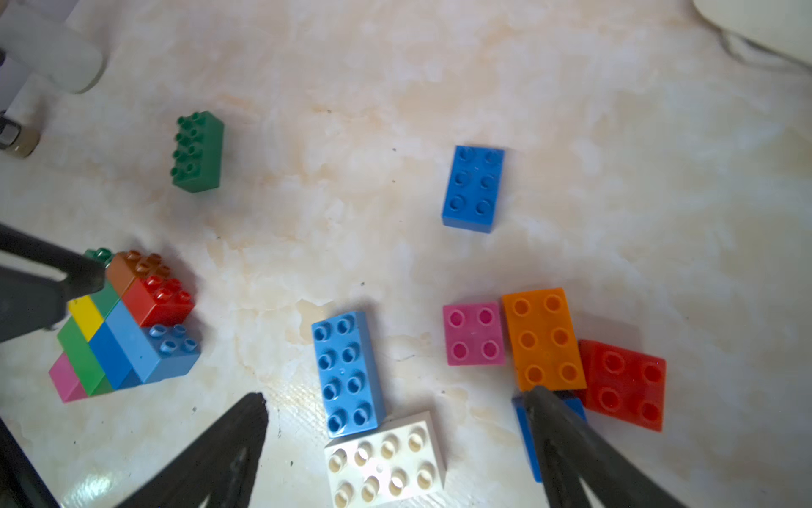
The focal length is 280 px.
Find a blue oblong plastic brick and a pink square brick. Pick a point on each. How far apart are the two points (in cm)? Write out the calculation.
Blue oblong plastic brick: pixel (345, 360), depth: about 17.7 cm
Pink square brick: pixel (472, 323), depth: about 16.9 cm
Difference in the image plane: about 8.0 cm
Depth difference = 17.7 - 16.9 = 0.8 cm
Total distance = sqrt(difference in the image plane^2 + depth difference^2) = sqrt(8.0^2 + 0.8^2) = 8.0 cm
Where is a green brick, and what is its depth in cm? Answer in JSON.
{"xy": [196, 172], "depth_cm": 25.0}
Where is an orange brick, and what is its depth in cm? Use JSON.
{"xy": [537, 311], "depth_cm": 16.4}
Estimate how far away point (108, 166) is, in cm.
31.5
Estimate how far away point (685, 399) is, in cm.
15.2
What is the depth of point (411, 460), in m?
0.159
